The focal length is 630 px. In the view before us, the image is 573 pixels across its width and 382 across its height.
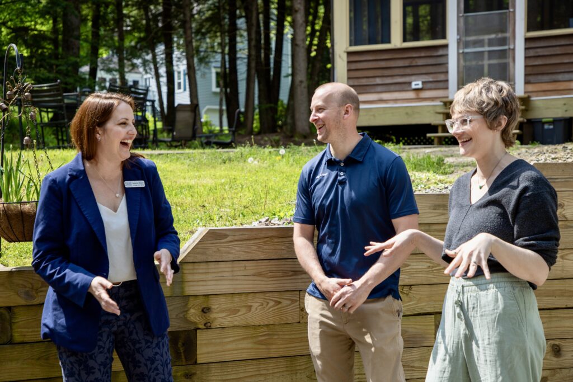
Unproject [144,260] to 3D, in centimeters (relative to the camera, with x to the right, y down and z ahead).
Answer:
(-60, 29, 266)

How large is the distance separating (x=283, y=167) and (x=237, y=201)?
1.75 meters

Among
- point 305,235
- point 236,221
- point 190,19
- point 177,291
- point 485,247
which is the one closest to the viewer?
point 485,247

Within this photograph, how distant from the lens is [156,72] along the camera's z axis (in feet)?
76.2

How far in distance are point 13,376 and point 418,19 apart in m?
9.80

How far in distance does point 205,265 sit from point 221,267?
9 centimetres

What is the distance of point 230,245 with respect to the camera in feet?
12.1

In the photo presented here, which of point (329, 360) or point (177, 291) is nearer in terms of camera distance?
point (329, 360)

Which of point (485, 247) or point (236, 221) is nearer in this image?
point (485, 247)

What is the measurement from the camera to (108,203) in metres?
2.67

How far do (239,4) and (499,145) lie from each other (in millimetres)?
20295

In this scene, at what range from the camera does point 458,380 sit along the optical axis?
2398mm

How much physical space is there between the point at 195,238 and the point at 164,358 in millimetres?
1059

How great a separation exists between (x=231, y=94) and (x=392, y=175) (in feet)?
61.2

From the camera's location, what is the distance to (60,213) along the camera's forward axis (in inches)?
102

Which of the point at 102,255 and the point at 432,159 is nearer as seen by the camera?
the point at 102,255

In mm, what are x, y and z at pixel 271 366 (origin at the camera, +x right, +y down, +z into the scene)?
(-90, 1062, 3826)

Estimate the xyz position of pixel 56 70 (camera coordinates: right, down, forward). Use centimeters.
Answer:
(-590, -311, 1622)

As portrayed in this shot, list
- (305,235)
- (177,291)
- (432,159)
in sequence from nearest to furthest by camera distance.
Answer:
(305,235), (177,291), (432,159)

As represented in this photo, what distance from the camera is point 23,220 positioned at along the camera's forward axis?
3277 mm

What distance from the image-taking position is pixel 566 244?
415 centimetres

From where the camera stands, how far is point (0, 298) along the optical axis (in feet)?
11.1

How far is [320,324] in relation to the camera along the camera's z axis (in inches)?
117
